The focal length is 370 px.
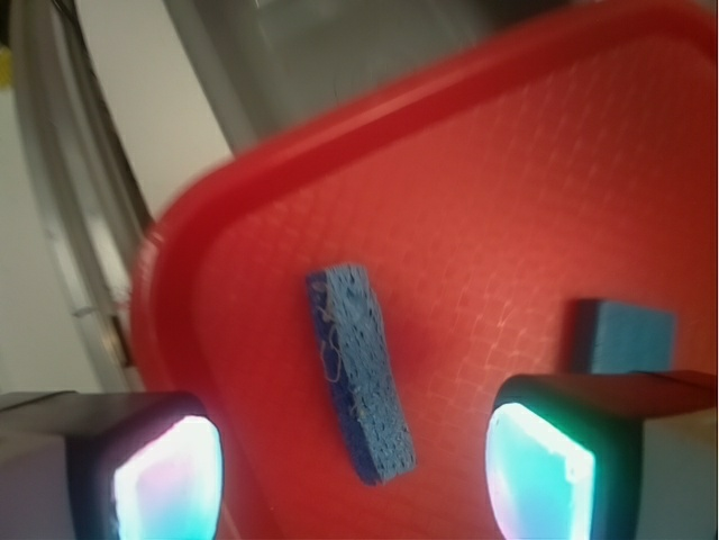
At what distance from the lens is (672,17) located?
5.43 inches

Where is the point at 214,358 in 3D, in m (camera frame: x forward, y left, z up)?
(0.146, 0.051, -0.033)

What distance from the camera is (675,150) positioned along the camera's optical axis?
0.14 m

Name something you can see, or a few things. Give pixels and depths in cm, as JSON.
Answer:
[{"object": "blue sponge", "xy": [360, 371], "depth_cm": 12.7}, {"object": "block", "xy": [627, 335], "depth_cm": 12.6}]

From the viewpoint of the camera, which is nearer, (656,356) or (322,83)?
(656,356)

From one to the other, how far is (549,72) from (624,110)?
3.5 centimetres

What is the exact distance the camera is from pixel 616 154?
0.467 ft

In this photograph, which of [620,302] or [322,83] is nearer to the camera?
[620,302]

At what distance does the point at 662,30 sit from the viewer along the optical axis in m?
0.14

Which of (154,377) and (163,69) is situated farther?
(163,69)

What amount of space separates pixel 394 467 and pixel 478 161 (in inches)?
4.68

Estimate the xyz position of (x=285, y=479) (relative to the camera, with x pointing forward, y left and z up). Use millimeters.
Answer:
(139, 21, -78)

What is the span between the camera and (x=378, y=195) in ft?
0.49

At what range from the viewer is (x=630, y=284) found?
0.14 meters

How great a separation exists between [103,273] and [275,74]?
0.371 feet

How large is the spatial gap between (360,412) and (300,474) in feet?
0.13

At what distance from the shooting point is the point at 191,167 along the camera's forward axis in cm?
15.8

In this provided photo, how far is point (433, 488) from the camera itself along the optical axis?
0.13m
